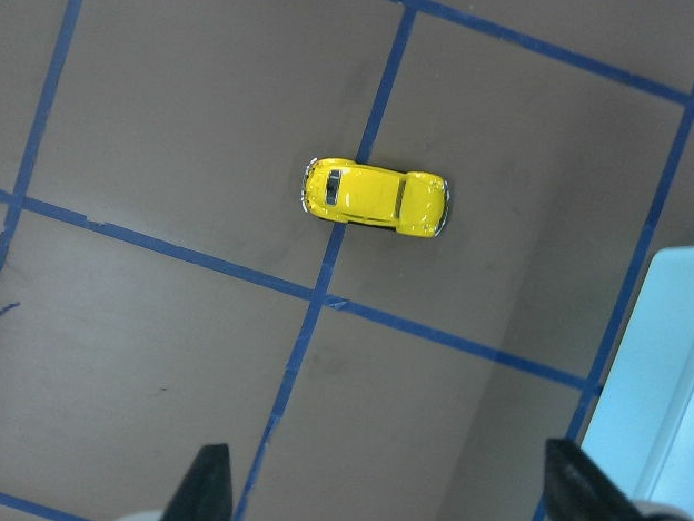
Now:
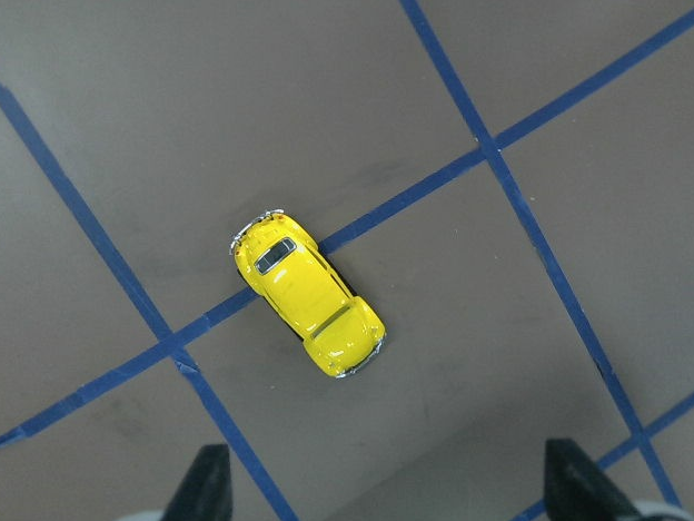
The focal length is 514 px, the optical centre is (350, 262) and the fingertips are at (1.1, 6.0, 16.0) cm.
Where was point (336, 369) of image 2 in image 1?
[431, 228]
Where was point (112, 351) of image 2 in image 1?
[287, 328]
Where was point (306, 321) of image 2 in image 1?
[385, 211]
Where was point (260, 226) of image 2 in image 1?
[310, 179]
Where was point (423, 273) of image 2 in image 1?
[438, 122]
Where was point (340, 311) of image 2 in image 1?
[401, 186]
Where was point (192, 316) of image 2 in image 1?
[317, 269]
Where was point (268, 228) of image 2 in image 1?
[316, 176]
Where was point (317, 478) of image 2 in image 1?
[477, 310]
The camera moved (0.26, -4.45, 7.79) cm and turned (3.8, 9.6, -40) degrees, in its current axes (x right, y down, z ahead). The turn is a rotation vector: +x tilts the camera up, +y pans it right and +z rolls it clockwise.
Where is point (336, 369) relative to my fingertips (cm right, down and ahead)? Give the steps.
Same point in image 1: (431, 228)
Lens distortion: small
Without the rotation = (431, 228) rotated by (-3.8, -9.6, 40) degrees = (342, 290)
Shift in y = 290 − 369 = -79 px
Pixels from centre = 290 − 262 = 28 px
Depth = (focal length × move down − pixels from centre × move ahead) ÷ shift = (514 × (-4.45) − 28 × 7.79) ÷ (-79) = (-2287.3 − 218.12) ÷ (-79) = -2505.42 ÷ (-79) = 31.7 cm
Right of the camera = (x − centre x) × depth ÷ focal length = (336 − 350) × 31.7 ÷ 514 = -0.9 cm
Down from the camera = (y − centre y) × depth ÷ focal length = (369 − 262) × 31.7 ÷ 514 = 6.6 cm
From the fingertips = (right, down, depth) − fingertips = (-0.9, 6.6, 31.7) − (1.1, 6.0, 16.0) = (-2.0, 0.6, 15.7) cm
Would the fingertips close on that exact spot? no
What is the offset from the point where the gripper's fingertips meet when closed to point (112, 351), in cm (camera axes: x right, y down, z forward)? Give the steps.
Same point in image 1: (287, 328)
Lens distortion: small
Without the rotation = (287, 328) rotated by (-3.8, -9.6, 40) degrees = (162, 275)
Shift in y = 275 − 351 = -76 px
Pixels from centre = 275 − 262 = 13 px
Depth = (focal length × move down − pixels from centre × move ahead) ÷ shift = (514 × (-4.45) − 13 × 7.79) ÷ (-76) = (-2287.3 − 101.27) ÷ (-76) = -2388.57 ÷ (-76) = 31.4 cm
Right of the camera = (x − centre x) × depth ÷ focal length = (112 − 350) × 31.4 ÷ 514 = -14.5 cm
Down from the camera = (y − centre y) × depth ÷ focal length = (351 − 262) × 31.4 ÷ 514 = 5.4 cm
From the fingertips = (right, down, depth) − fingertips = (-14.5, 5.4, 31.4) − (1.1, 6.0, 16.0) = (-15.6, -0.6, 15.4) cm
Would the fingertips close on that exact spot? no
